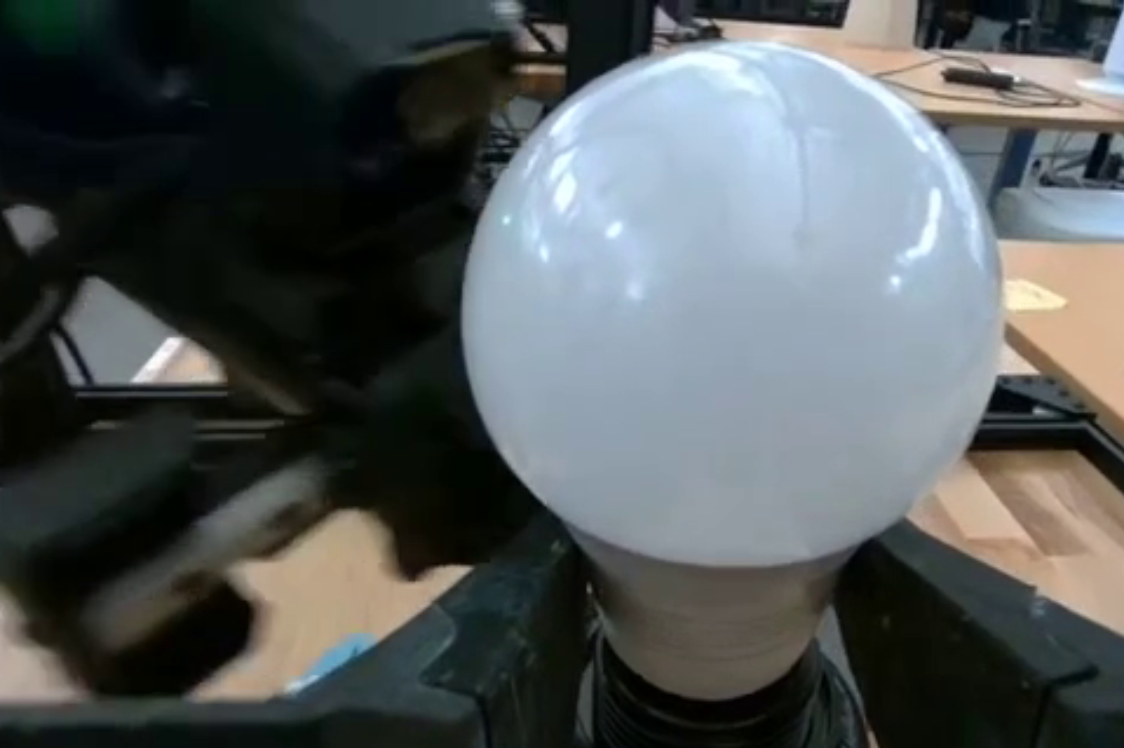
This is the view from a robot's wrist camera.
Is the bulb small enough across to fit a 20 millimetres opening?
(1) Yes (2) No
(2)
